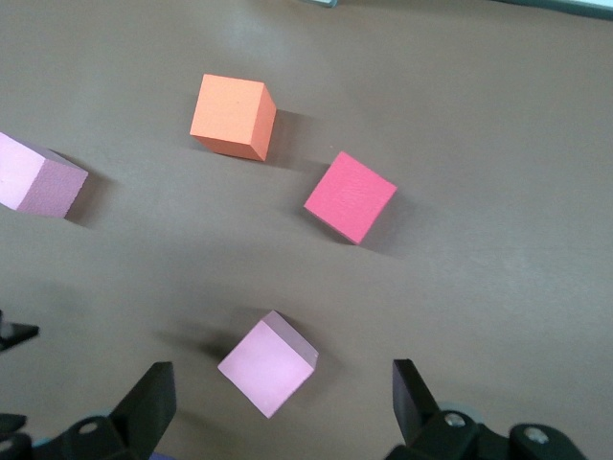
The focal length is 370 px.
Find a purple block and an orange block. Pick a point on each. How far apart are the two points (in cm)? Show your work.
Purple block: pixel (273, 359), depth: about 32.1 cm
Orange block: pixel (233, 122), depth: about 33.8 cm
Difference in the image plane: about 21.5 cm
Depth difference = 33.8 - 32.1 = 1.7 cm
Total distance = sqrt(difference in the image plane^2 + depth difference^2) = sqrt(21.5^2 + 1.7^2) = 21.6 cm
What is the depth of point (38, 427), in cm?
40.2
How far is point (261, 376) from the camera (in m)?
0.322
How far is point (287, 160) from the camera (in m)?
0.395
